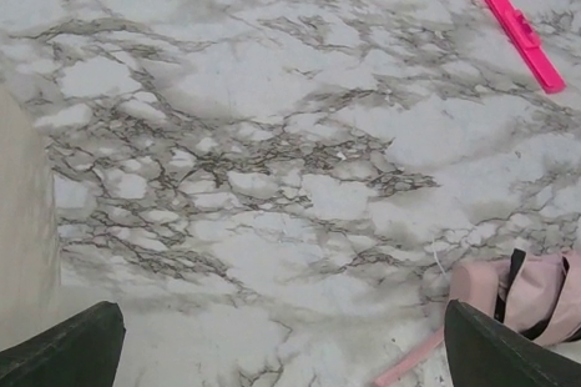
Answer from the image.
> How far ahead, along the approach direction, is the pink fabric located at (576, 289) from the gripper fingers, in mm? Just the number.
139
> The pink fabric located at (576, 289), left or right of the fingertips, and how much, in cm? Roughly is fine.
right: 20
